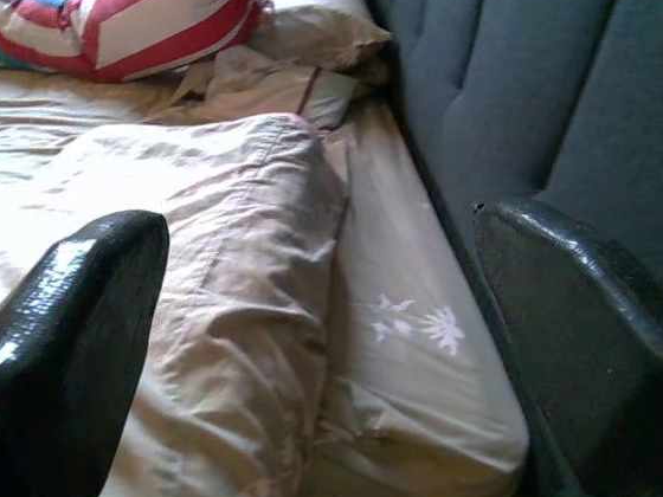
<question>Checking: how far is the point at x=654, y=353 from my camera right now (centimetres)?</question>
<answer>6.0 centimetres from the camera.</answer>
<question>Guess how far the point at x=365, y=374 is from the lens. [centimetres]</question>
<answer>Its depth is about 44.6 centimetres.</answer>
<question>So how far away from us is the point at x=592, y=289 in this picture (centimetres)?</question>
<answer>Estimated at 6.8 centimetres.</answer>
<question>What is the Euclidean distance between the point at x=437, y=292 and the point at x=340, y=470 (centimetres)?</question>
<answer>23.2 centimetres or so.</answer>
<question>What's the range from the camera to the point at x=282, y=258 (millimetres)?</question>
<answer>I'd say 409 millimetres.</answer>
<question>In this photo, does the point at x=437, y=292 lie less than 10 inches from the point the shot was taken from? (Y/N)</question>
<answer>N</answer>
